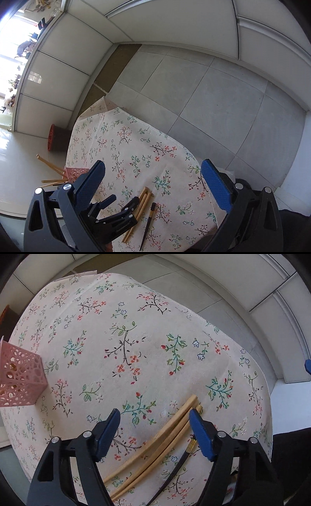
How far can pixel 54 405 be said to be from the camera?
0.441 ft

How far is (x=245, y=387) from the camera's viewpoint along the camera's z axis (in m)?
0.147

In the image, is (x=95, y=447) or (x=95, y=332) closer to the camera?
(x=95, y=447)

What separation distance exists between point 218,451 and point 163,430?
0.084 metres

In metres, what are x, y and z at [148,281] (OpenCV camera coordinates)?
(-0.032, -0.490, 0.444)

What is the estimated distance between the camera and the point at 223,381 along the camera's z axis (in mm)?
146

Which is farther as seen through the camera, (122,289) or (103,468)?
(122,289)

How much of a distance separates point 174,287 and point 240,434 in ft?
2.036

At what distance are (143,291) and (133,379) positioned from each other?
14.3 cm

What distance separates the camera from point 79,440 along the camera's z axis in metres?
0.062

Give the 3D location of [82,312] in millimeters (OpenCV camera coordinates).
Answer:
(-121, -113, 148)

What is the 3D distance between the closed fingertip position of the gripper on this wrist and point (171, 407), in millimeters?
23

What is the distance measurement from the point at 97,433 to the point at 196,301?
0.597 m

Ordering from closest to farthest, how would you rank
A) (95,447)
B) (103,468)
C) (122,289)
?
(95,447), (103,468), (122,289)

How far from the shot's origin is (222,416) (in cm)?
14.3

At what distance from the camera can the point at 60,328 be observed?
0.474 ft

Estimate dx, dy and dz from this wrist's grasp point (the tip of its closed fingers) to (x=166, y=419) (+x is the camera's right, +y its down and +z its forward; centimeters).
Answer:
(1.4, 1.2, 0.9)

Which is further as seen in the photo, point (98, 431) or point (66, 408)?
point (66, 408)

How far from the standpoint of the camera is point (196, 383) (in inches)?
5.69

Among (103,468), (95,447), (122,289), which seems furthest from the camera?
(122,289)

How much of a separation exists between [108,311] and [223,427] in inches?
9.42

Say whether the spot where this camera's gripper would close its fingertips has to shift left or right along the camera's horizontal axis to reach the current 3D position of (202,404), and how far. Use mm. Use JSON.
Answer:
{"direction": "right", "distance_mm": 60}

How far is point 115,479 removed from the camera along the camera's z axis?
0.128m

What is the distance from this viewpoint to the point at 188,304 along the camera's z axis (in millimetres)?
439

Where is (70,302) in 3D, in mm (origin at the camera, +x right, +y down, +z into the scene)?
(-167, -155, 151)

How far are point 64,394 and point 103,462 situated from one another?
0.372ft

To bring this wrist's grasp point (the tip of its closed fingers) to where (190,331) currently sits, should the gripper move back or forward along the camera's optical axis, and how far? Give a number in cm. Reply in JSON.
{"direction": "forward", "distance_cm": 1.9}
